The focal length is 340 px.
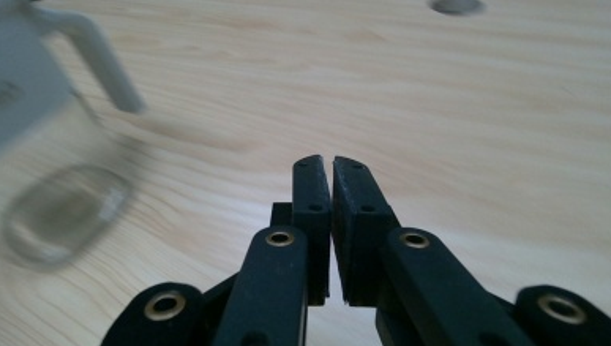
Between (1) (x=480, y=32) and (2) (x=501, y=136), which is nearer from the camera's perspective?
(2) (x=501, y=136)

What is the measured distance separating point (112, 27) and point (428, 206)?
1.278 feet

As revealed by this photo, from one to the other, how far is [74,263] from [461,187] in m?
0.208

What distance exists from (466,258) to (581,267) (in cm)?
4.6

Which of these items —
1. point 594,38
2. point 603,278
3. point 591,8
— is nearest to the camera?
point 603,278

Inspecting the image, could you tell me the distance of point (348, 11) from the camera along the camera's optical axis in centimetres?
34.1

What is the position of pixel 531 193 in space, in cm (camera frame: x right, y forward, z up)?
(11.6, 17.7, -1.1)

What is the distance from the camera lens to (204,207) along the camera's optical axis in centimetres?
18.8

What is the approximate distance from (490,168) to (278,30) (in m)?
0.231

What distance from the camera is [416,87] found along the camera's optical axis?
0.806 feet

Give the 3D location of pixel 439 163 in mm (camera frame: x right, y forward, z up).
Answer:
(76, 196, 5)

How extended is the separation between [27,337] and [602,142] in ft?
1.022

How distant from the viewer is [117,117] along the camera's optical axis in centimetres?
25.8

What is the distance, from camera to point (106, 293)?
160 millimetres

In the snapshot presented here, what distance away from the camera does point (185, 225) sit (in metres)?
0.181

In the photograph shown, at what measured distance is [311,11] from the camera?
35.0 centimetres

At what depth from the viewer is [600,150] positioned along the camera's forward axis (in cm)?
19.2

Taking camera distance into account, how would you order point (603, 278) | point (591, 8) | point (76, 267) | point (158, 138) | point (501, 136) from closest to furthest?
point (603, 278), point (76, 267), point (501, 136), point (158, 138), point (591, 8)

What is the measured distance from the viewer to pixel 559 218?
0.544 feet

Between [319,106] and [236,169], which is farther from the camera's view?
[319,106]

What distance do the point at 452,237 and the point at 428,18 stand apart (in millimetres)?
234

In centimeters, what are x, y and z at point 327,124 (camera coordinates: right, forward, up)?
(1.5, 22.8, 3.3)

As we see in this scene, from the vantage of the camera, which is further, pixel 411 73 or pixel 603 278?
pixel 411 73
